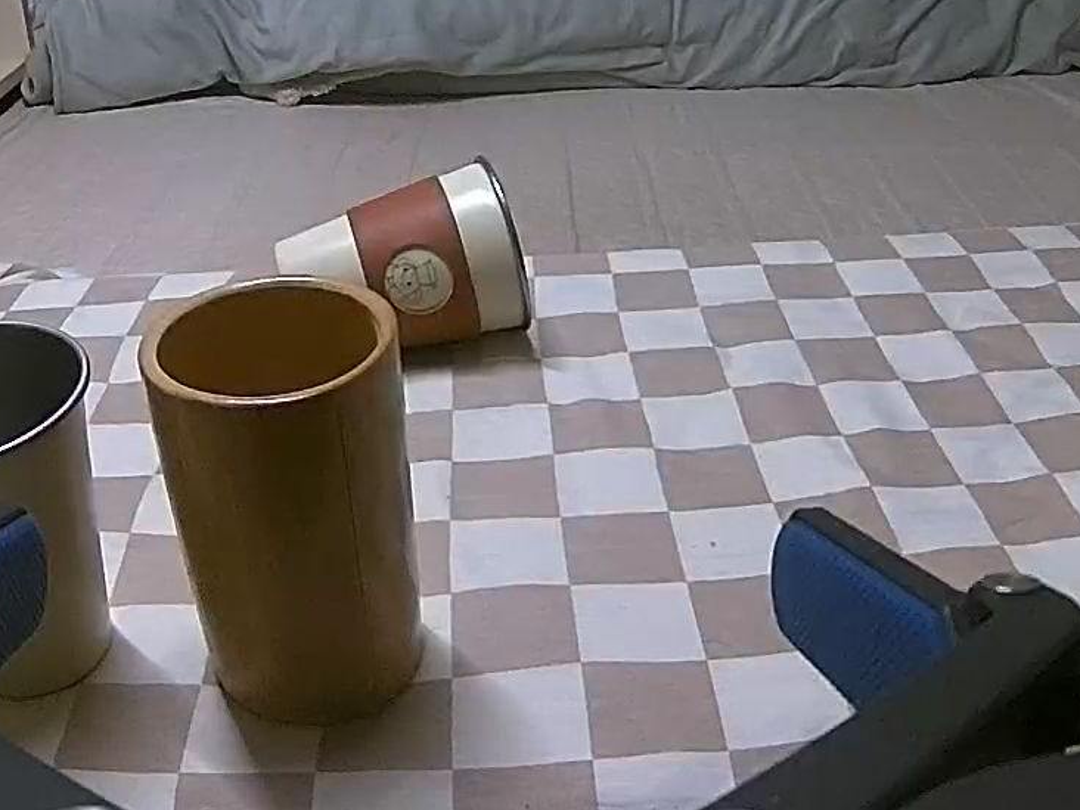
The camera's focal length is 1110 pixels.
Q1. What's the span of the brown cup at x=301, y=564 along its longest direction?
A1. Approx. 5.2 inches.

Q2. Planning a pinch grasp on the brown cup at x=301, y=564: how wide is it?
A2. Approx. 2.5 inches.

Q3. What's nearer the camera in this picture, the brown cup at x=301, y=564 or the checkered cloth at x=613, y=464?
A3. The brown cup.

